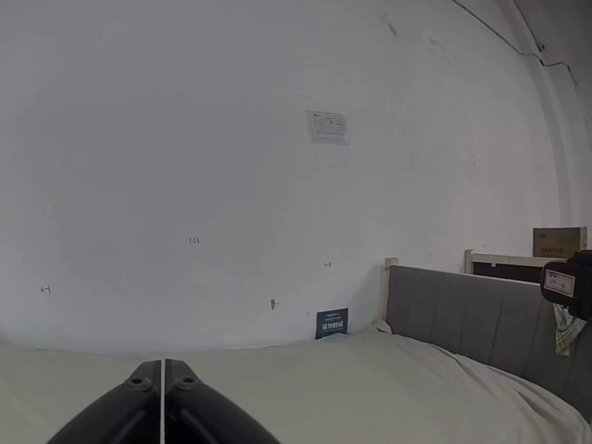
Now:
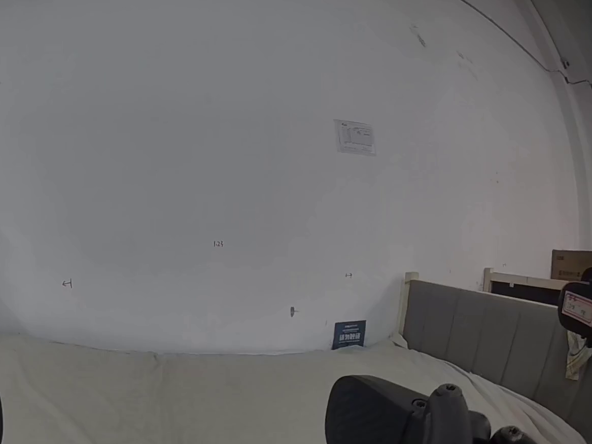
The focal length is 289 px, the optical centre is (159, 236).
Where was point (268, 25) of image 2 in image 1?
[237, 20]
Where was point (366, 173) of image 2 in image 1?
[340, 162]
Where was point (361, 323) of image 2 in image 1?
[344, 312]
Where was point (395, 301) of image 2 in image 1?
[376, 287]
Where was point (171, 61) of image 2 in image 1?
[139, 60]
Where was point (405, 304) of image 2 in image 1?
[386, 290]
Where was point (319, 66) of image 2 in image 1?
[289, 58]
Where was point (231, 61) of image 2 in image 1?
[200, 58]
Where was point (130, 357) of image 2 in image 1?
[113, 360]
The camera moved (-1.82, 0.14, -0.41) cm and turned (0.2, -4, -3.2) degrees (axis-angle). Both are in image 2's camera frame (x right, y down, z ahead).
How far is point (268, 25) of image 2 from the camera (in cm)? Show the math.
Same point in image 1: (237, 20)
Lens distortion: too large to triangulate
Depth ≈ 114.8 cm
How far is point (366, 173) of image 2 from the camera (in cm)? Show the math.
Same point in image 1: (340, 162)
Lens distortion: too large to triangulate
Depth ≈ 110.6 cm
